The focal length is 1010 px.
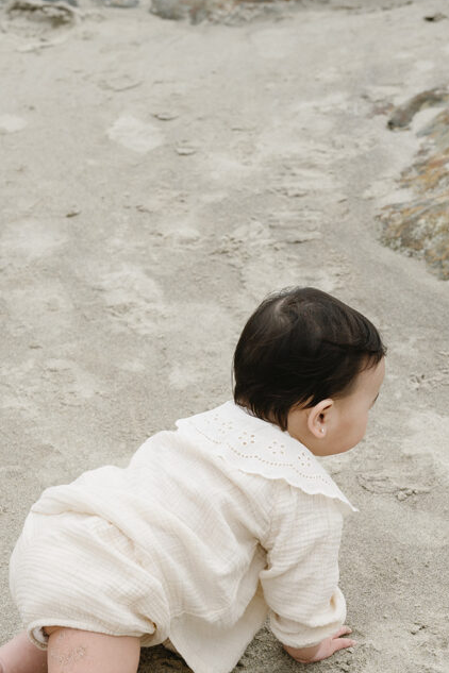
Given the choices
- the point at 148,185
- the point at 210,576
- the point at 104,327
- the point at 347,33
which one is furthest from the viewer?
the point at 347,33

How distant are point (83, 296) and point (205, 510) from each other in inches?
51.5

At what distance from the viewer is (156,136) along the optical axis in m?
3.55

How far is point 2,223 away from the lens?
3132 millimetres

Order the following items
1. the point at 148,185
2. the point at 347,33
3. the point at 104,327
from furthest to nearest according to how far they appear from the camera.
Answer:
1. the point at 347,33
2. the point at 148,185
3. the point at 104,327

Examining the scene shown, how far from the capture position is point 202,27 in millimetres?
4397

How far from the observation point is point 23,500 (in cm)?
208

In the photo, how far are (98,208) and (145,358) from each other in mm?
803

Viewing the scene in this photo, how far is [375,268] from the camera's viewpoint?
286cm

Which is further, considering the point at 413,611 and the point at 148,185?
the point at 148,185

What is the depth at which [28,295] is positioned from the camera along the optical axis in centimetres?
281

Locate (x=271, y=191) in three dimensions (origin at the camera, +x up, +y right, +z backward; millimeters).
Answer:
(452, 148, -3202)

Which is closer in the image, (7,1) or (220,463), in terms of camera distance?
(220,463)

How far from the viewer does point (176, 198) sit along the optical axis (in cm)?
322

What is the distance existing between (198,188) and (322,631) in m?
1.88

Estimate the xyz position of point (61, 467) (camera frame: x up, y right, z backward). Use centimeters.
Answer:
(-29, -36, -218)

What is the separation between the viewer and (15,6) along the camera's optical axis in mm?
4523

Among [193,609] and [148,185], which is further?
[148,185]

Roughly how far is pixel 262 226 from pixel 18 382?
3.12ft

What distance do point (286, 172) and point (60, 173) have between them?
2.46 feet

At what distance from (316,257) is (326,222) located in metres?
0.19

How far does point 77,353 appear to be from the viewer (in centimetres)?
258

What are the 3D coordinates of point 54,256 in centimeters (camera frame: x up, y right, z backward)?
(23, -50, -298)
